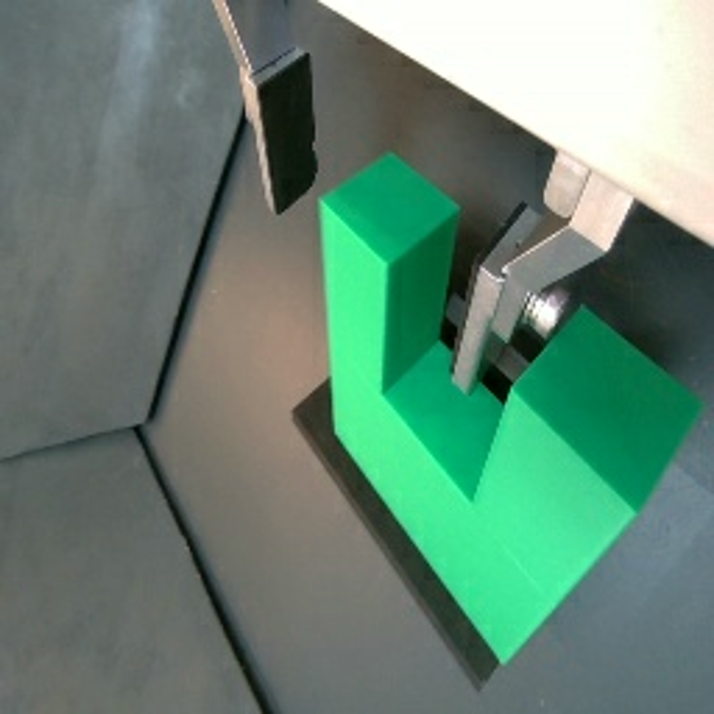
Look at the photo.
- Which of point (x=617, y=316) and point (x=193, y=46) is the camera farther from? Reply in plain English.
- Measured from the camera, the farther of point (x=617, y=316) and point (x=193, y=46) is point (x=193, y=46).
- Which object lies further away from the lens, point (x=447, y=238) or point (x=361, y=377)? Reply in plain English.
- Between point (x=447, y=238) and point (x=361, y=377), the more distant from the lens is point (x=361, y=377).
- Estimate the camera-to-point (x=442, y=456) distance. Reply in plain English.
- Measured from the camera, point (x=442, y=456) is 0.140 metres away.
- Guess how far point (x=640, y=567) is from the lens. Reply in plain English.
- The estimated depth of point (x=640, y=567) from the camera is 0.160 metres.
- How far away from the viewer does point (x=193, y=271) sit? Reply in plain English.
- Point (x=193, y=271) appears at a camera distance of 0.332 metres.
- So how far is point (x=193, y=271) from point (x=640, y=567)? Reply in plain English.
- Straight-line distance, point (x=193, y=271) to point (x=640, y=567): 0.304 metres.
